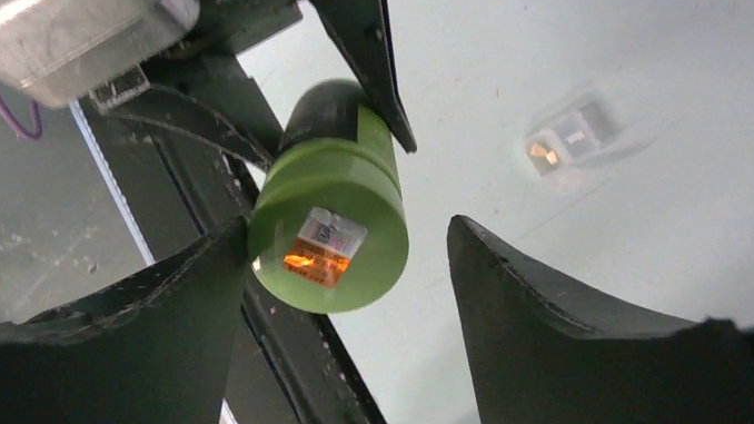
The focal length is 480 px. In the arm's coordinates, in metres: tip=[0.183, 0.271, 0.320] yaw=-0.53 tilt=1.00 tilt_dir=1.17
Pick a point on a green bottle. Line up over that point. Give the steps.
Green bottle: at (327, 237)
Where the gripper would land: (348, 222)
Gap right in the picture ≈ -0.004 m
Gap up in the picture ≈ -0.005 m
Picture right, in the arm's axes = (cos(yaw), sin(yaw)) = (cos(-0.53), sin(-0.53)) = (0.863, -0.506)
Picture up, in the arm's axes = (-sin(yaw), cos(yaw)) = (0.506, 0.863)
Move = gap right · picture right + gap up · picture up = -0.004 · (0.863, -0.506) + (-0.005) · (0.506, 0.863) = (-0.006, -0.002) m
Target = tip + move = (0.183, 0.271) + (-0.006, -0.002) = (0.177, 0.269) m
Distance to move = √((-0.006)² + (-0.002)²) = 0.006 m
Lined up to begin with (within 0.02 m)? 0.006 < 0.02, so yes
